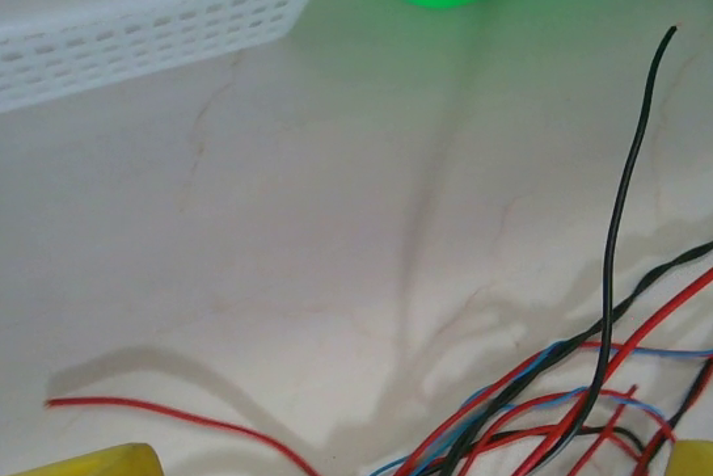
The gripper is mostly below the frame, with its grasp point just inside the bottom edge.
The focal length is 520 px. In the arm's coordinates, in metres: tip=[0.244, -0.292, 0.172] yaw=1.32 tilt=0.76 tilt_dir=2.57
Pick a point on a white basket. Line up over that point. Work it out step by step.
White basket: at (70, 28)
Spot straight below the gripper: (316, 437)
Error right in the image ≈ -0.087 m
Error up in the image ≈ 0.118 m
Image right, in the arm's axes = (cos(yaw), sin(yaw)) = (cos(1.32), sin(1.32)) = (0.248, 0.969)
Image up, in the arm's axes = (-sin(yaw), cos(yaw)) = (-0.969, 0.248)
Move = error right × image right + error up × image up = -0.087 × (0.248, 0.969) + 0.118 × (-0.969, 0.248) = (-0.136, -0.055) m
New position = tip + move = (0.244, -0.292) + (-0.136, -0.055) = (0.108, -0.347) m
Length of the move = √((-0.136)² + (-0.055)²) = 0.147 m
Lined up to begin with (within 0.02 m)? 0.147 ≥ 0.02, so no
